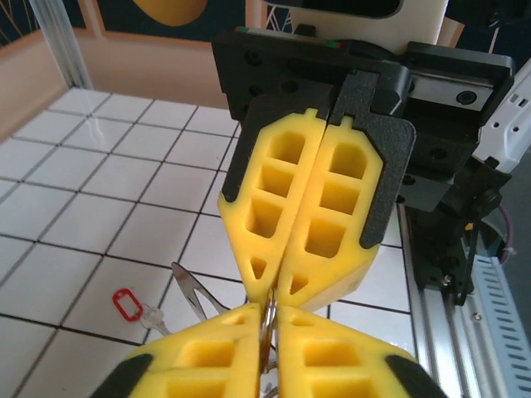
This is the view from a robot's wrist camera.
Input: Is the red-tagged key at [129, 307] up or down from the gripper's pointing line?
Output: down
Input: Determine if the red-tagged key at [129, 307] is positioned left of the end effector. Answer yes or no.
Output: yes
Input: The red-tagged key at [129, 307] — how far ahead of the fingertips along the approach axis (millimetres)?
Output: 221 millimetres
